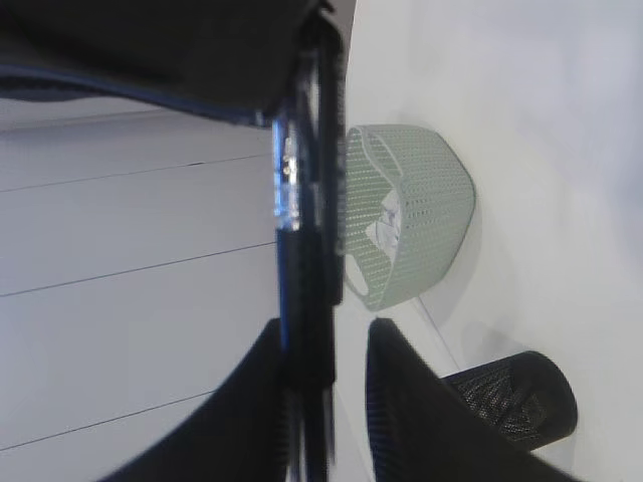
The camera's distance to pixel (148, 252) is greater than its distance to pixel (494, 266) by 0.853 m.
The depth at pixel (11, 378) is 1.108 m.
In the comparison between pixel (561, 128) and pixel (76, 263), the closer to the camera is pixel (561, 128).
From pixel (117, 51) to pixel (76, 263) it is 1.386 m.
Of pixel (117, 51) and pixel (455, 58), the one in front from the camera's view is pixel (117, 51).
